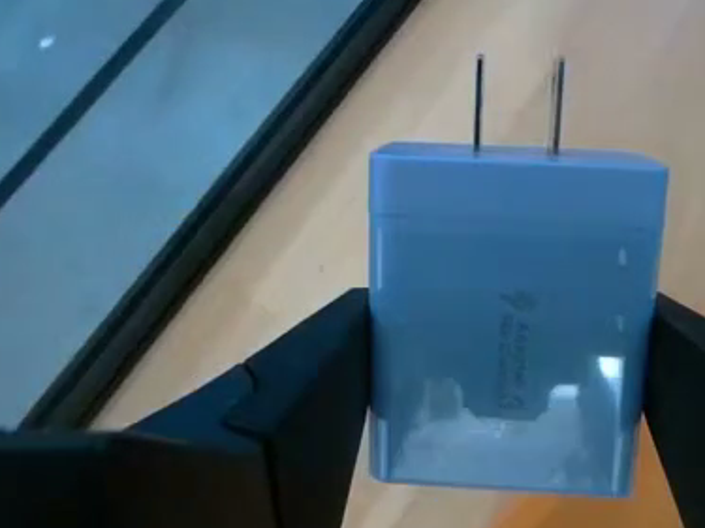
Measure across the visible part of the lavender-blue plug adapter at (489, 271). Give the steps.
True size ≈ 4.3 cm
Opposite edges: (372, 264), (655, 282)
Apparent size = √((655 - 372)² + (282 - 264)²) = 284 px
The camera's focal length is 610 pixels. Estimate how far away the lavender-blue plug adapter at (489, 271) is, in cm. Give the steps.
Distance = focal length · true size / apparent size = 610 · 4.3 / 284 = 9.2 cm
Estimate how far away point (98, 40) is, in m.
1.663
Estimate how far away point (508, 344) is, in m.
0.094
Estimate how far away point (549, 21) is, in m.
0.360
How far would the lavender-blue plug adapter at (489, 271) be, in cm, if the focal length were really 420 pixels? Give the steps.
Distance = focal length · true size / apparent size = 420 · 4.3 / 284 = 6.4 cm
